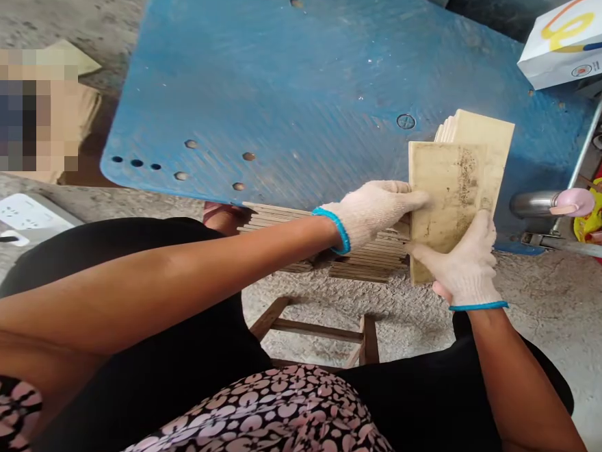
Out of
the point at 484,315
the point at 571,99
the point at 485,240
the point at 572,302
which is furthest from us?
the point at 572,302

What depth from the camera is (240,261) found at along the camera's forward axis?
0.20 metres

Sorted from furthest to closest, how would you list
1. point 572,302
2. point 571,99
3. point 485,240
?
point 572,302 > point 571,99 > point 485,240

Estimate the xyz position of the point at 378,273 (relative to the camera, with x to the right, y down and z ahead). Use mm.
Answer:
(133, 115, 405)

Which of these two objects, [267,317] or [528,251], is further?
[267,317]

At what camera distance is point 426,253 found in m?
0.25

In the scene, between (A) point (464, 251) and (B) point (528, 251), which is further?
(B) point (528, 251)

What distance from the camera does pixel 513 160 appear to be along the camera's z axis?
1.190 feet

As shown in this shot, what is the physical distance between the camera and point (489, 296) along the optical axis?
0.651 feet

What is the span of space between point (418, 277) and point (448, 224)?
0.11 metres

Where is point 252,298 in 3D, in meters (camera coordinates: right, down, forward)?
(-0.113, 0.248, 0.723)

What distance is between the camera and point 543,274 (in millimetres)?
540

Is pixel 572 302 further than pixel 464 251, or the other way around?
pixel 572 302

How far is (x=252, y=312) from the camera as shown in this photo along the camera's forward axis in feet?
2.40

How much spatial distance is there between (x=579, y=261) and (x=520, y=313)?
1.071 feet

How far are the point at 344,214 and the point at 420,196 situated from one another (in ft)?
0.29

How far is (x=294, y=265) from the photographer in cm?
43.6

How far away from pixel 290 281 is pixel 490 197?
57.0 centimetres

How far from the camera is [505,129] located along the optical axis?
27.9 cm

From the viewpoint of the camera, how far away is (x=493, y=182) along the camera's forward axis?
29.5cm

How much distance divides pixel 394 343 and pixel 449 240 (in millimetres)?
608

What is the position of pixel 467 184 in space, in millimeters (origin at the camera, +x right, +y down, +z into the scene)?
(199, -70, 237)

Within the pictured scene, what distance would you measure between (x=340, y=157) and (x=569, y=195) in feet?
1.36
